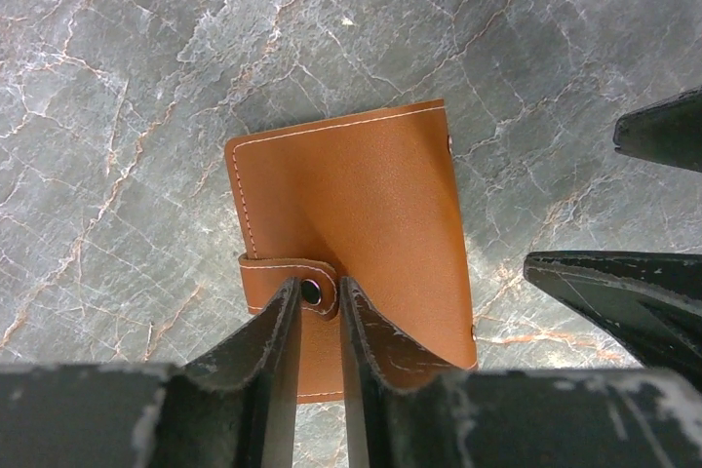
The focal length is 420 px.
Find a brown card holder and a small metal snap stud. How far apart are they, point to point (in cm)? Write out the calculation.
Brown card holder: at (343, 182), depth ~ 14.3 cm
Small metal snap stud: at (311, 292), depth ~ 14.7 cm
Difference across the image ~ 3.9 cm
Depth difference = 14.7 - 14.3 = 0.4 cm
Distance = sqrt(difference across the image**2 + depth difference**2) = sqrt(3.9**2 + 0.4**2) = 3.9 cm
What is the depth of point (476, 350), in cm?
17.1
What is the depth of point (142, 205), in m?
0.163
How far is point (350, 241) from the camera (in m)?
0.148
